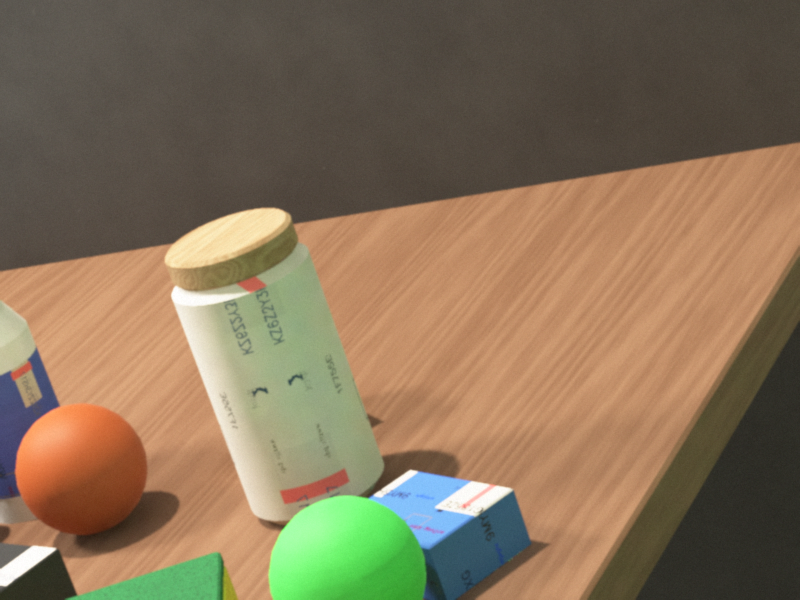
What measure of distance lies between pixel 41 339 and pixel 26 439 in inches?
13.55

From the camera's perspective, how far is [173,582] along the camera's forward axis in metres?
1.154

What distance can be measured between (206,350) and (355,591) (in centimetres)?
19.4

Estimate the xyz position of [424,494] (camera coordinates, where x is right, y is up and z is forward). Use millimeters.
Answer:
(11, -87, 1177)

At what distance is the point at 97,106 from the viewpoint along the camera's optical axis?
173.0 centimetres

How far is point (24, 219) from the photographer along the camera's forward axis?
1.795m

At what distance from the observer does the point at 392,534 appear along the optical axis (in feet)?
3.592

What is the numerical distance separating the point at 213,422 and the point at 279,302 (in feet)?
0.722

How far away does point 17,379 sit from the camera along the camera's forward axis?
4.454 ft

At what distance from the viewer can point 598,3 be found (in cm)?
155.6

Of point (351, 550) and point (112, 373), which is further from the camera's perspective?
point (112, 373)

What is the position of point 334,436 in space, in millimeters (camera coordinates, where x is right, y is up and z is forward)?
(-31, -65, 1246)

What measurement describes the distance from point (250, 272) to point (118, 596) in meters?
0.164

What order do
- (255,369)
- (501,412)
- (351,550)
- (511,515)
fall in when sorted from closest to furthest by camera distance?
(351,550) → (511,515) → (255,369) → (501,412)

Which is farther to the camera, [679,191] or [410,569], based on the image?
[679,191]

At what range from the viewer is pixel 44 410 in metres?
1.371

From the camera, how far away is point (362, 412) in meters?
1.266
